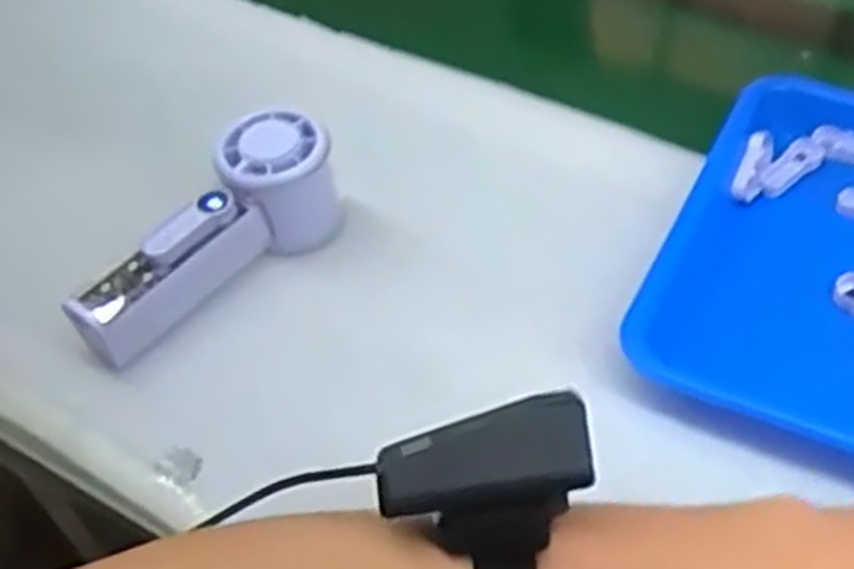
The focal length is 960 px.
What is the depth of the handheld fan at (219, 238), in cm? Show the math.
Edge pixels: (65, 314), (329, 149)
True span ≈ 15.9 cm
Apparent span = sqrt((329 - 65)^2 + (314 - 149)^2) = 311 px
Depth = focal length * true span / apparent span = 960 * 15.9 / 311 = 49.1 cm
